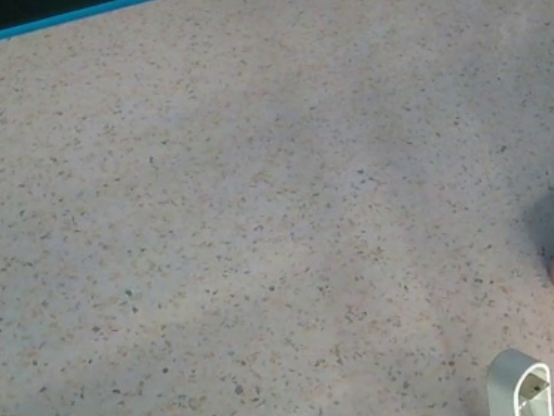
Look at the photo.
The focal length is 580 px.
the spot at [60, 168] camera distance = 37.9 centimeters.
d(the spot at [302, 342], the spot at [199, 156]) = 15.1 centimeters.
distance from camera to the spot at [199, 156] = 39.2 centimeters.
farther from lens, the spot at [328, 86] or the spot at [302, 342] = The spot at [328, 86].
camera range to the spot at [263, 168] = 38.7 centimeters.
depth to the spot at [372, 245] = 34.9 centimeters.
